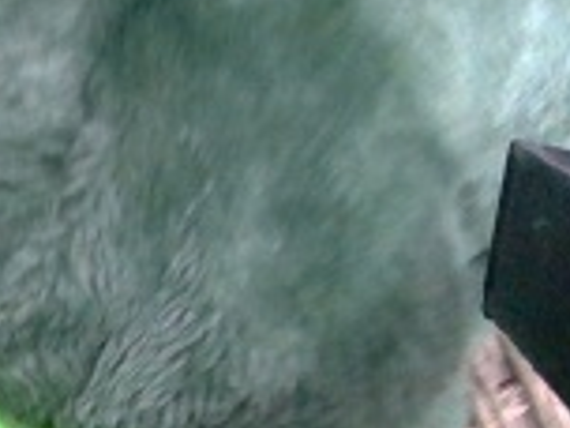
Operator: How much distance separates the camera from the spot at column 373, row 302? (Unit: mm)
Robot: About 102 millimeters.
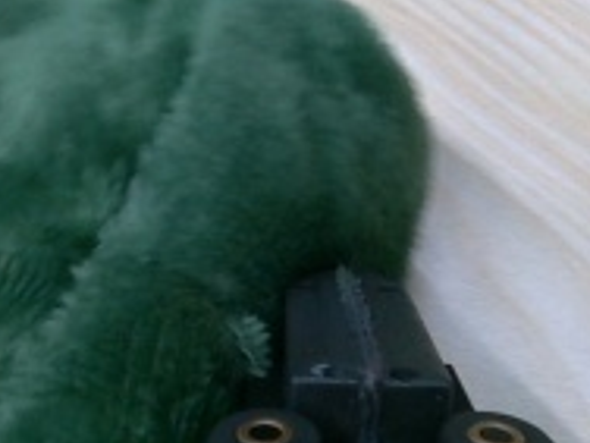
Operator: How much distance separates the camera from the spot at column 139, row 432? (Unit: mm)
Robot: About 78 millimeters.
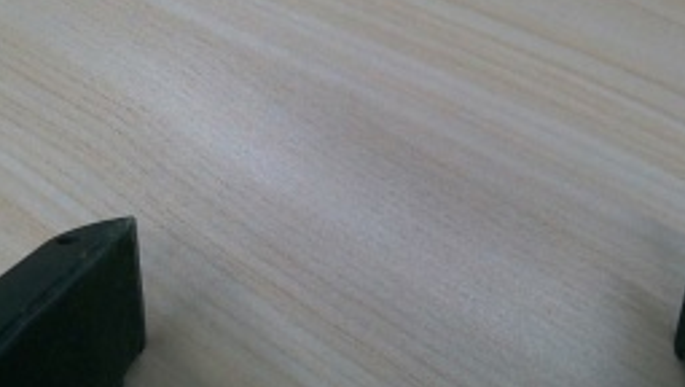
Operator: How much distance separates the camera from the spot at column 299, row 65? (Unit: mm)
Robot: About 127 millimeters.
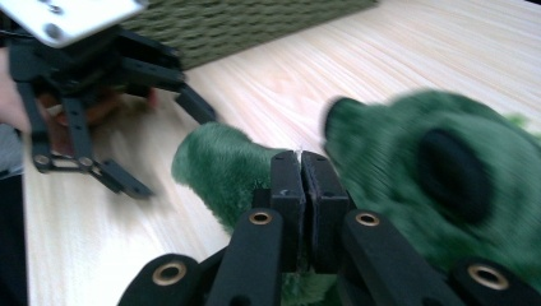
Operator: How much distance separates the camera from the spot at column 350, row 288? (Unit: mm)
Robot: About 67 millimeters.
